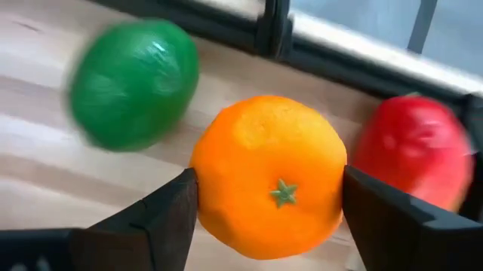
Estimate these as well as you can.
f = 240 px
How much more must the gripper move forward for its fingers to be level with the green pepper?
37 mm
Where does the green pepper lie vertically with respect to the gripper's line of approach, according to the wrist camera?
up 36 mm
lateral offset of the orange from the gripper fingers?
left 2 mm
